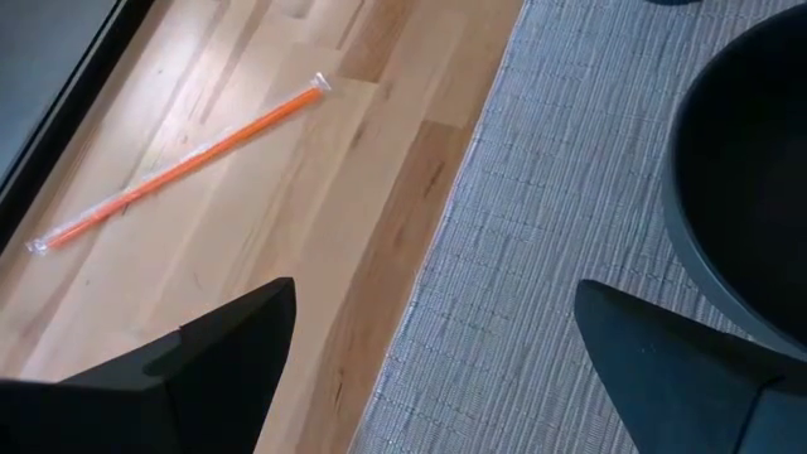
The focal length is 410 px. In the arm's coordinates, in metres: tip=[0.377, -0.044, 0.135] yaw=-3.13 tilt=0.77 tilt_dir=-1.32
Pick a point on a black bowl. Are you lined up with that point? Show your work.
Black bowl: pixel (735, 177)
Spot straight below the gripper: (477, 353)
Error right in the picture ≈ 0.132 m
Error up in the picture ≈ 0.075 m
Picture right, in the arm's axes = (cos(yaw), sin(yaw)) = (cos(-3.13), sin(-3.13)) = (-1.000, -0.012)
Picture up, in the arm's axes = (-sin(yaw), cos(yaw)) = (0.012, -1.000)
Move = error right · picture right + error up · picture up = 0.132 · (-1.000, -0.012) + 0.075 · (0.012, -1.000) = (-0.131, -0.077) m
New position = tip + move = (0.377, -0.044) + (-0.131, -0.077) = (0.246, -0.121) m
Distance to move = √((-0.131)² + (-0.077)²) = 0.152 m
Lined up (within 0.02 m)? 0.152 ≥ 0.02, so no
